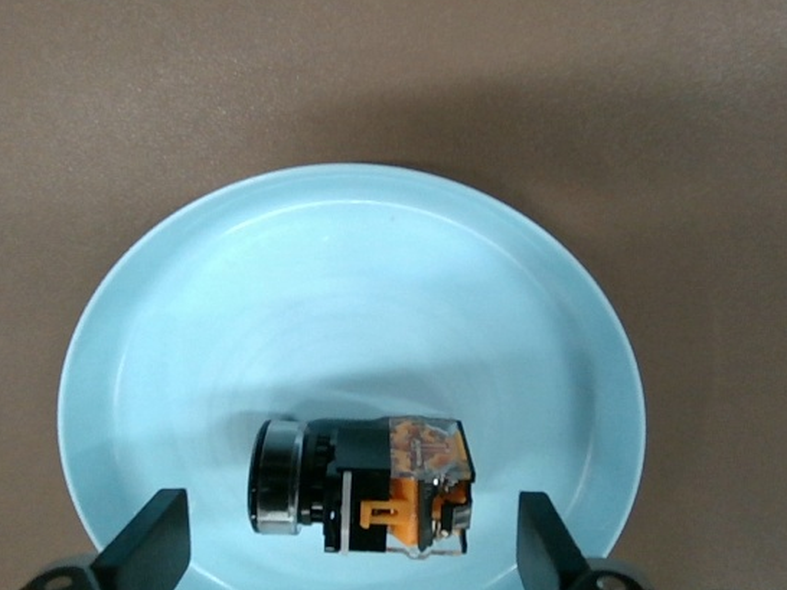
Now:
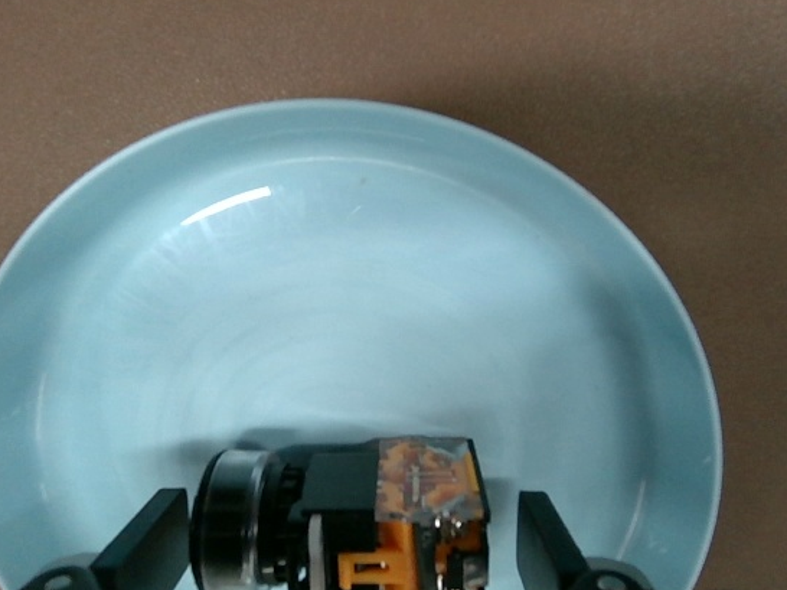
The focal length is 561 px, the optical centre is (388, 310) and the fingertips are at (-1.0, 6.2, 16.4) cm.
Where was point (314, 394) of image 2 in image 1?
[340, 379]
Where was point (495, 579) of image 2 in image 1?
[474, 524]
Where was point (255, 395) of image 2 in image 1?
[294, 378]
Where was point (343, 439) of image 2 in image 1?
[360, 414]
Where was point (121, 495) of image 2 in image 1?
[174, 454]
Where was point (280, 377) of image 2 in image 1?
[314, 364]
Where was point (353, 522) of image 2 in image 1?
[374, 478]
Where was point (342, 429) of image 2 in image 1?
[360, 407]
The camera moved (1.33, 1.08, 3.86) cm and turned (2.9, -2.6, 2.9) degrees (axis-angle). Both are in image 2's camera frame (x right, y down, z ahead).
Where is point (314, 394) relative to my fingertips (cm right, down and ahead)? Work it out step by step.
Same point in image 1: (340, 379)
Lens distortion: small
Without the rotation = (340, 379) rotated by (-2.9, 2.6, -2.9) degrees = (370, 410)
Shift in x = 370 - 314 = 56 px
Pixels from centre = 370 - 388 = -18 px
Depth = (focal length * move right - pixels from centre * move ahead) / shift = (561 * 1.33 - (-18) * 3.86) / 56 = (746.13 - (-69.48)) / 56 = 815.61 / 56 = 14.6 cm
Right of the camera = (x - centre x) * depth / focal length = (314 - 388) * 14.6 / 561 = -1.9 cm
Down from the camera = (y - centre y) * depth / focal length = (394 - 310) * 14.6 / 561 = 2.2 cm
From the fingertips = (right, down, depth) - fingertips = (-1.9, 2.2, 14.6) - (-1.0, 6.2, 16.4) = (-0.9, -4.0, -1.8) cm
Between the fingers? no
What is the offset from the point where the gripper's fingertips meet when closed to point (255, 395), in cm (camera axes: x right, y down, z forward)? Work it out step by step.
Same point in image 1: (294, 378)
Lens distortion: small
Without the rotation = (294, 378) rotated by (-2.9, 2.6, -2.9) degrees = (324, 411)
Shift in x = 324 - 255 = 69 px
Pixels from centre = 324 - 388 = -64 px
Depth = (focal length * move right - pixels from centre * move ahead) / shift = (561 * 1.33 - (-64) * 3.86) / 69 = (746.13 - (-247.04)) / 69 = 993.17 / 69 = 14.4 cm
Right of the camera = (x - centre x) * depth / focal length = (255 - 388) * 14.4 / 561 = -3.4 cm
Down from the camera = (y - centre y) * depth / focal length = (395 - 310) * 14.4 / 561 = 2.2 cm
From the fingertips = (right, down, depth) - fingertips = (-3.4, 2.2, 14.4) - (-1.0, 6.2, 16.4) = (-2.4, -4.0, -2.0) cm
Between the fingers? no
